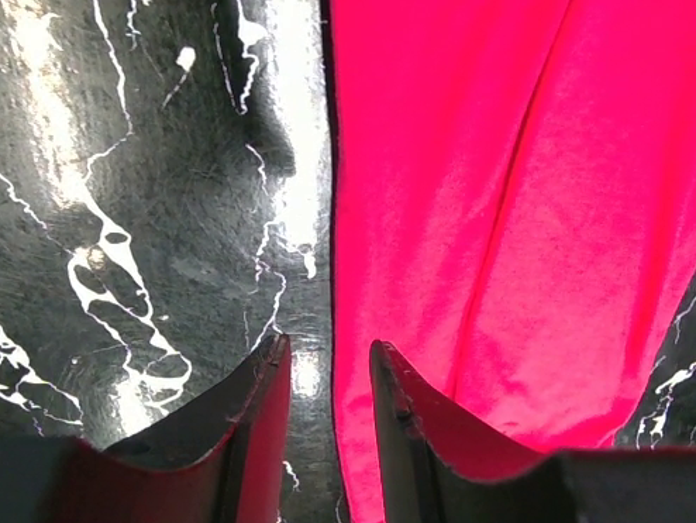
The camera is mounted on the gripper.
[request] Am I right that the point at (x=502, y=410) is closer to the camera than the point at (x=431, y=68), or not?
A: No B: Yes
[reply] A
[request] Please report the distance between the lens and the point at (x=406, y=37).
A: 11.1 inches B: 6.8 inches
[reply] B
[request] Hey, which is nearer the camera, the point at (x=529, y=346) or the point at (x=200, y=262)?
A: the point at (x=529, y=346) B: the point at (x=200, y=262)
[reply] B
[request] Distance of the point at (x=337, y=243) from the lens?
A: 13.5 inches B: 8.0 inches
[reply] B
